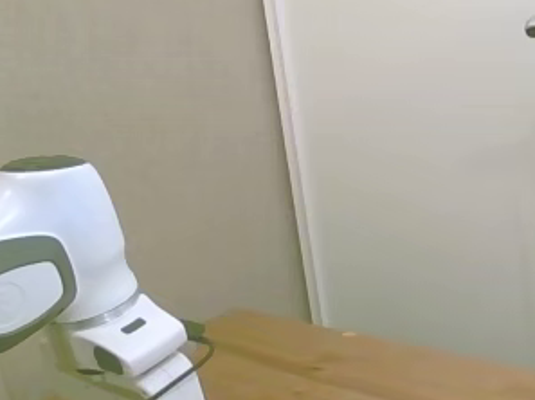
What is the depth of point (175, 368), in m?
0.603
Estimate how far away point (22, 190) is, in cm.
54.8
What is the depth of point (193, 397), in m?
0.612
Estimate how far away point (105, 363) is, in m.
0.593
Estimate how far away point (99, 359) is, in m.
0.595
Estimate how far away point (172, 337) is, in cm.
60.2
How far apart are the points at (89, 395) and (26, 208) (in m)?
0.217
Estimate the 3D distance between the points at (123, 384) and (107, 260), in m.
0.118
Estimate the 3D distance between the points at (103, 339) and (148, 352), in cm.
4.1
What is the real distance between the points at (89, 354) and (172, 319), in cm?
7.3
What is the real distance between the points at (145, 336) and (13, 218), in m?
0.141
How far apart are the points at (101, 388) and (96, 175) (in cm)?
20.1
